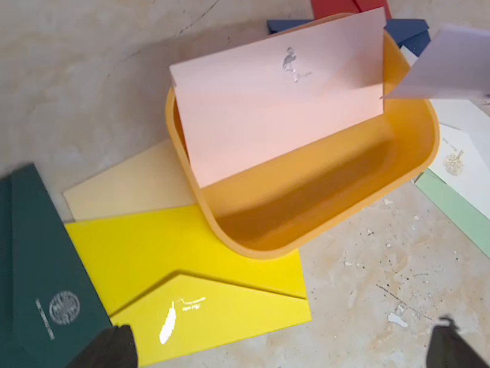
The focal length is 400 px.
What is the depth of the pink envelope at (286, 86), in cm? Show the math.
Real span ≈ 10.9 cm
Edges: (272, 36), (304, 144)
Span in pixels = sqrt((304 - 272)^2 + (144 - 36)^2) = 113 px
Depth = focal length * real span / span in pixels = 400 * 10.9 / 113 = 38.6 cm
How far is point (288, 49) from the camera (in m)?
0.35
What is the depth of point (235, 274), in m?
0.35
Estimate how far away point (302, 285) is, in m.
0.37
